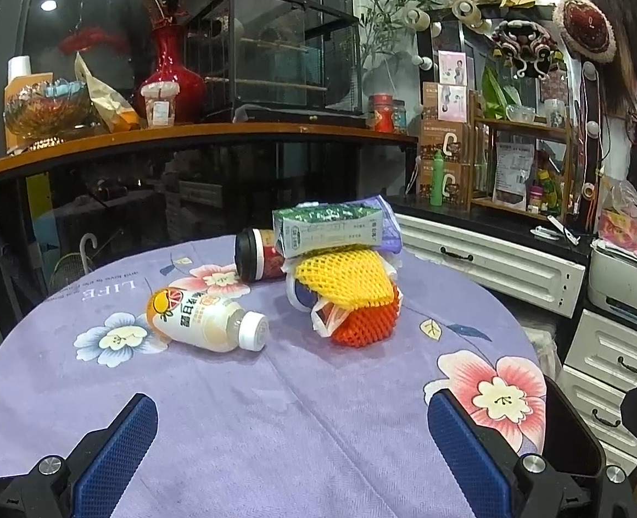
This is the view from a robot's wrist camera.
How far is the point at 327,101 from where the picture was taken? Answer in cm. Estimated at 147.8 cm.
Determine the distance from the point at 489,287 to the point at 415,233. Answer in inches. I'd say 11.6 in.
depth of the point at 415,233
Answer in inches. 41.8 in, roughly.
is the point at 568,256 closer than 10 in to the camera nope
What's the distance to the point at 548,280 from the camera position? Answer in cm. Somewhere near 76.1 cm.
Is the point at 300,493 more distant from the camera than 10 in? nope
